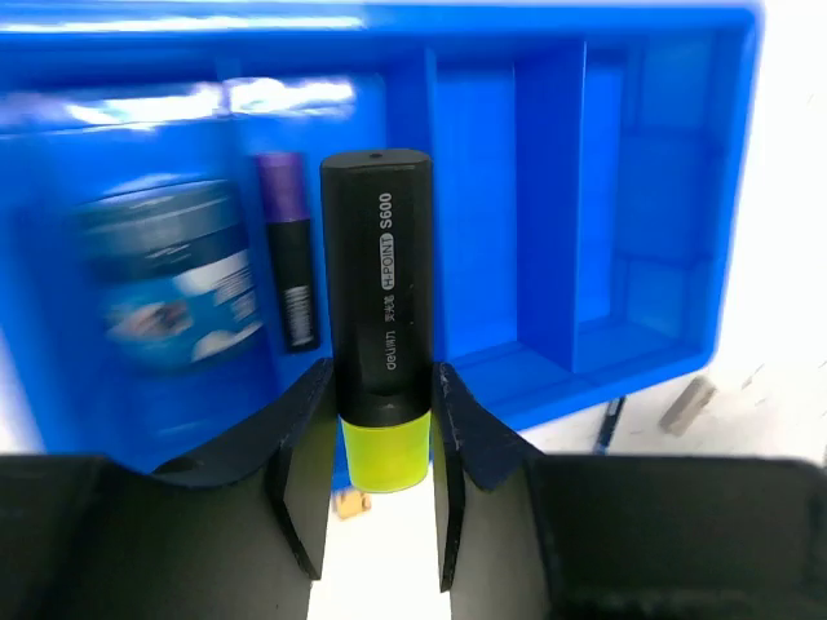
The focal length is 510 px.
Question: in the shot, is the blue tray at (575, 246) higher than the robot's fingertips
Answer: Yes.

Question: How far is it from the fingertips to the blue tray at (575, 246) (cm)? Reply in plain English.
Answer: Distance from the claw tips to the blue tray at (575, 246) is estimated at 16.9 cm.

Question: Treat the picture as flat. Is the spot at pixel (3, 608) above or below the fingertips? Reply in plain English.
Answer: The spot at pixel (3, 608) appears below the fingertips in the picture.

